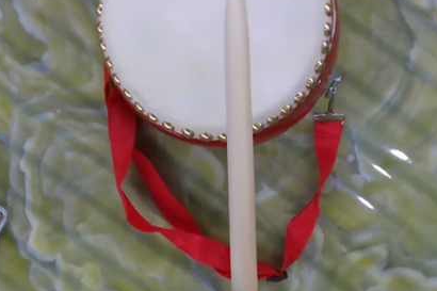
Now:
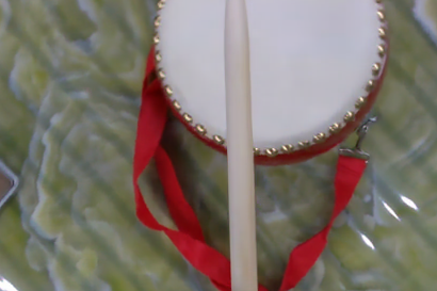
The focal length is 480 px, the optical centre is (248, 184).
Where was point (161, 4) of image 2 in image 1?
[100, 10]
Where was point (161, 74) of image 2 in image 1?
[116, 79]
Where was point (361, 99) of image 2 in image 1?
[320, 63]
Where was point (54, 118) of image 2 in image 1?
[27, 144]
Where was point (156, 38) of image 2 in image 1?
[102, 45]
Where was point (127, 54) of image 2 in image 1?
[83, 65]
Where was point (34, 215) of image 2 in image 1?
[30, 242]
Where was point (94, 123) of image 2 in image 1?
[66, 140]
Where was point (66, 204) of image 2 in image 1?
[58, 224]
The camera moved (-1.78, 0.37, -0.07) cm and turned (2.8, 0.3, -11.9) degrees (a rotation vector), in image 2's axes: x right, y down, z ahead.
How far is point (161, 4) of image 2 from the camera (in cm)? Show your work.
Same point in image 1: (100, 10)
Lens distortion: small
With the camera's turn undone = (100, 10) rotated by (-2.8, -0.3, 11.9) degrees = (136, 9)
Shift in x = 136 − 161 = -25 px
Pixels from centre = 136 − 248 = -112 px
Depth = (focal length × move right − pixels from centre × move ahead) / shift = (480 × (-1.78) − (-112) × (-0.07)) / (-25) = (-854.4 − 7.84) / (-25) = -862.24 / (-25) = 34.5 cm
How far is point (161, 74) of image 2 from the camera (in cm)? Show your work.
Same point in image 1: (116, 79)
Lens distortion: small
With the camera's turn undone = (116, 79) rotated by (-2.8, -0.3, 11.9) degrees = (137, 78)
Shift in x = 137 − 161 = -24 px
Pixels from centre = 137 − 248 = -111 px
Depth = (focal length × move right − pixels from centre × move ahead) / shift = (480 × (-1.78) − (-111) × (-0.07)) / (-24) = (-854.4 − 7.77) / (-24) = -862.17 / (-24) = 35.9 cm
